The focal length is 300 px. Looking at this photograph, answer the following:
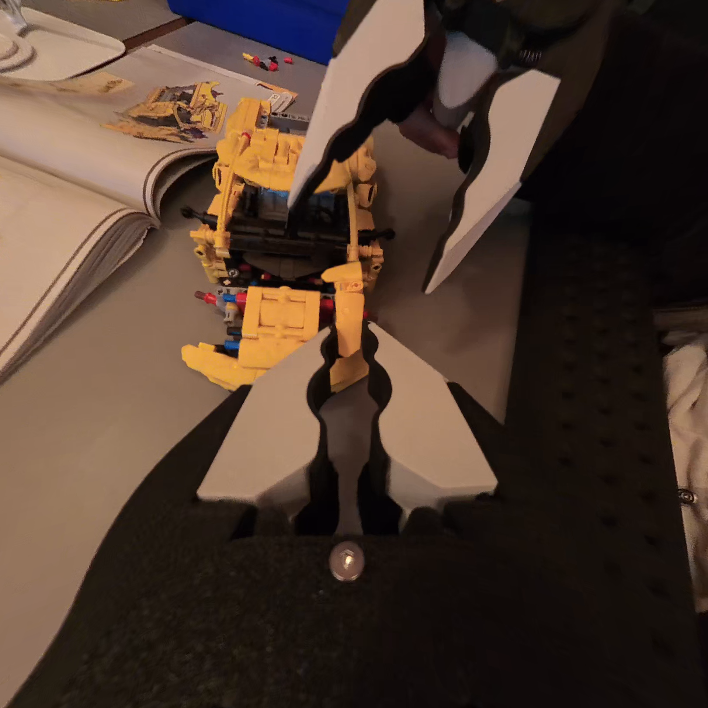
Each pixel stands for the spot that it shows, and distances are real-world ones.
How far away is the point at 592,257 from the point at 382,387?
26.6 centimetres

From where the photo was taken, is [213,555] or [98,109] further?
[98,109]

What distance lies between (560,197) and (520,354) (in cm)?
15.4

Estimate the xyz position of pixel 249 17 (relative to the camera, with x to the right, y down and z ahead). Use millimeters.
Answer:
(-135, -434, 383)

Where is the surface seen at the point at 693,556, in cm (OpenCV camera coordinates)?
(21.0, 12.5, 18.4)

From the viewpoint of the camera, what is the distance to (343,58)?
0.423 feet

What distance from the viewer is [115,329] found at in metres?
0.19

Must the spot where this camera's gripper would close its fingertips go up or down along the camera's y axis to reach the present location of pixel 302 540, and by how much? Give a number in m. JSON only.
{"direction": "down", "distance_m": 0.047}

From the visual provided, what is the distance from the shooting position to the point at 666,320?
0.26 m

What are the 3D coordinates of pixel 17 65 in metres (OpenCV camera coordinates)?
(-0.333, -0.286, 0.294)

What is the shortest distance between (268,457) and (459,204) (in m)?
0.14

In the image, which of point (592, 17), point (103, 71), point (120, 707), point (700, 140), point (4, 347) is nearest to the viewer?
point (120, 707)

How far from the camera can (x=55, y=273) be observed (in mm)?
182

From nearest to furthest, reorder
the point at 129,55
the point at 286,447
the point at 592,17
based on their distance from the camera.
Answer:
1. the point at 286,447
2. the point at 592,17
3. the point at 129,55

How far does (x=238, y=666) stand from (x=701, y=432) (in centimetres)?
31.5

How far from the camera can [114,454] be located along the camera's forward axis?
6.18 inches

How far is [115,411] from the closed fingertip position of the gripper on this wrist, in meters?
0.14

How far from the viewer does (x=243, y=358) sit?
0.503 feet

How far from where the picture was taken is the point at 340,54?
0.13 meters

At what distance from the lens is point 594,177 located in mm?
235

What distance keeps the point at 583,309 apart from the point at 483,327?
0.07 meters

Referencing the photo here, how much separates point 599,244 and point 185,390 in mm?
353

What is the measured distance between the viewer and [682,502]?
194 mm

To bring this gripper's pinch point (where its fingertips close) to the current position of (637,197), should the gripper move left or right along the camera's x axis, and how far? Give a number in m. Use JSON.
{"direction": "right", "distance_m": 0.226}

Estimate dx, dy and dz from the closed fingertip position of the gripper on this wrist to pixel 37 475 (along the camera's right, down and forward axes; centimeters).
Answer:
(-15.8, 7.5, -0.5)

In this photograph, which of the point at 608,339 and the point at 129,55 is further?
the point at 129,55

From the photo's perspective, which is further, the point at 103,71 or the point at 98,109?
the point at 103,71
